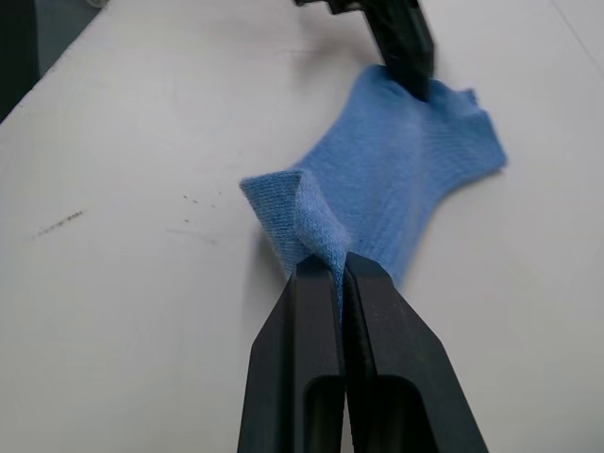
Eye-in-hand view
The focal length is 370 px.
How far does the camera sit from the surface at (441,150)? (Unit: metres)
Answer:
Depth: 0.197m.
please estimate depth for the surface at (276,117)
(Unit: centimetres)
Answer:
18.8cm.
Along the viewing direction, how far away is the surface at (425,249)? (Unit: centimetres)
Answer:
I'd estimate 15.6cm.
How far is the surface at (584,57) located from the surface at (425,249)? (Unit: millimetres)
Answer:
Looks like 306mm.
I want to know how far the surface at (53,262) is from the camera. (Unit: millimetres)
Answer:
Around 124mm.
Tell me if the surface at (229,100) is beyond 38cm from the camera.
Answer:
nope
